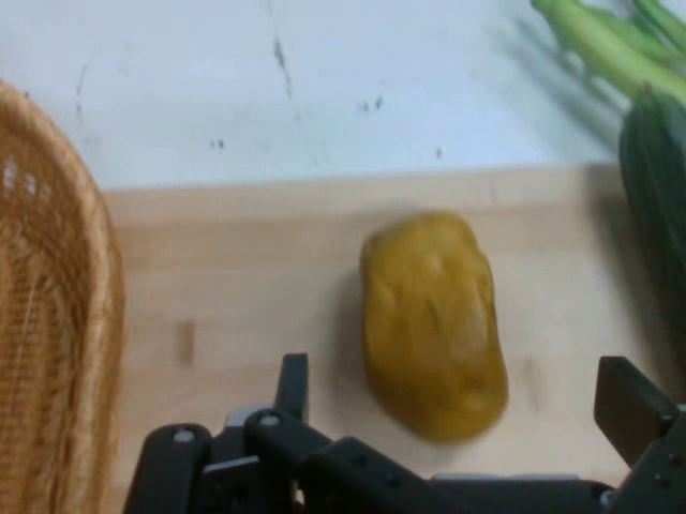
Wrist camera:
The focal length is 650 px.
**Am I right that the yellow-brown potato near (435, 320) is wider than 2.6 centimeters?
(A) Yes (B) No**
A

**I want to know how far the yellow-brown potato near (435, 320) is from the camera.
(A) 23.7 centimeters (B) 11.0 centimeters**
A

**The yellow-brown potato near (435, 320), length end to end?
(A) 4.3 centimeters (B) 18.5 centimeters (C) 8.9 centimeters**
C

